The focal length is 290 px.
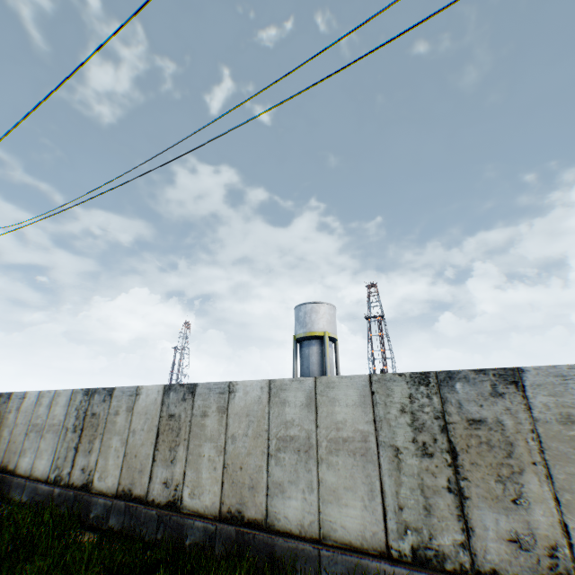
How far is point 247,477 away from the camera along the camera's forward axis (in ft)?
21.0

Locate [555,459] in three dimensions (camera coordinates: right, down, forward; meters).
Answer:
(3.99, 2.56, 4.28)

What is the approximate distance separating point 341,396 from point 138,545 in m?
5.46

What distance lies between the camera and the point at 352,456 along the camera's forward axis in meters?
5.57

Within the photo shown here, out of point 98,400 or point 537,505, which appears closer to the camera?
point 537,505

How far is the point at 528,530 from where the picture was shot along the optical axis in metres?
4.16

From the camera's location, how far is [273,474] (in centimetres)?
616

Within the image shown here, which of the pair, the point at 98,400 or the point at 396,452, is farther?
the point at 98,400

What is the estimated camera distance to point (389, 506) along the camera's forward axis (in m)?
5.02

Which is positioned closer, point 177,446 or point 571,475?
point 571,475

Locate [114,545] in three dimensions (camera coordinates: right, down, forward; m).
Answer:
(-4.06, 6.06, 6.74)

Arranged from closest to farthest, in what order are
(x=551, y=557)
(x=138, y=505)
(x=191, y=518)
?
(x=551, y=557) < (x=191, y=518) < (x=138, y=505)

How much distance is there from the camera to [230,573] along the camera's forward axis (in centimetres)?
490

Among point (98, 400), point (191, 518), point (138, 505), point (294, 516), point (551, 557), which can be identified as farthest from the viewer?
point (98, 400)

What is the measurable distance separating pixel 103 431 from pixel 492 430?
1049cm

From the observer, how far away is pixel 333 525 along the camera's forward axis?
5320 mm

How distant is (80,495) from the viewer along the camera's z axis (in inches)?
339

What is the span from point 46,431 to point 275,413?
9838 millimetres

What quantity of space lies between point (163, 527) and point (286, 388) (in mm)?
4507

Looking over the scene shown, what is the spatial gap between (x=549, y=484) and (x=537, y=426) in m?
0.78

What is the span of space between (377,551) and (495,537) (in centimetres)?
184

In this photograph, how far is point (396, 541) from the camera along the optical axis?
481cm

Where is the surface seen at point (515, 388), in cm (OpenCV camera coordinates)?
(379, 168, 478)
